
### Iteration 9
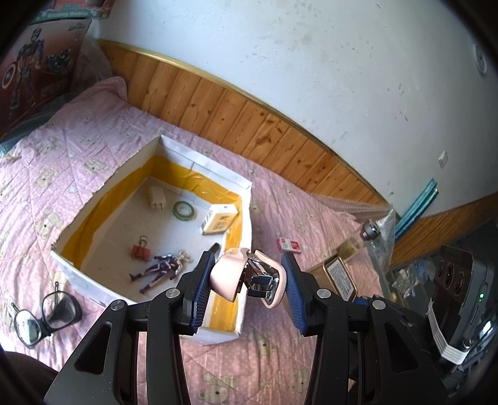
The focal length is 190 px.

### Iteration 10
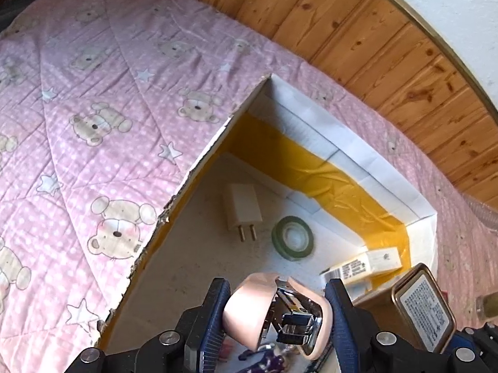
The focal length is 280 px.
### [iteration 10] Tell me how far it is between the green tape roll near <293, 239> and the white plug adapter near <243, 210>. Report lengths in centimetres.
roughly 6.7 centimetres

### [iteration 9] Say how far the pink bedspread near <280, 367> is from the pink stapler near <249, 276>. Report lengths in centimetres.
roughly 30.9 centimetres

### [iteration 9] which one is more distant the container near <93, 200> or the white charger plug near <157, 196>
the white charger plug

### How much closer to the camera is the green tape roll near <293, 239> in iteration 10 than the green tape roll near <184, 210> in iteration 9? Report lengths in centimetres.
11.0 centimetres

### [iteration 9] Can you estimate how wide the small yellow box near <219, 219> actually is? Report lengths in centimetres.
roughly 6.2 centimetres

